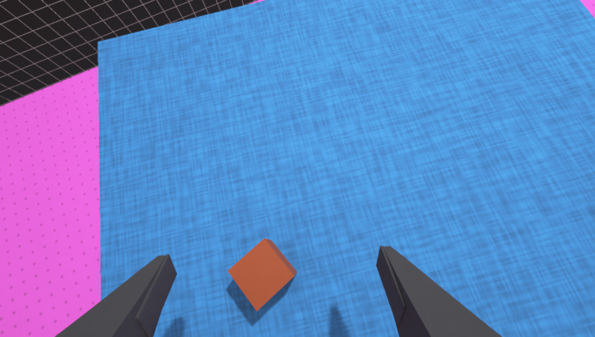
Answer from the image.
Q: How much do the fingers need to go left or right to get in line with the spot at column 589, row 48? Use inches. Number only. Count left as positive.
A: -11
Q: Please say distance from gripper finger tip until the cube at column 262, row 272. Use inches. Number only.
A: 2
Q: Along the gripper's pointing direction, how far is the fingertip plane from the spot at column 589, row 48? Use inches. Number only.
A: 7
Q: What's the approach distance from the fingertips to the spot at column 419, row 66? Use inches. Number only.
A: 7
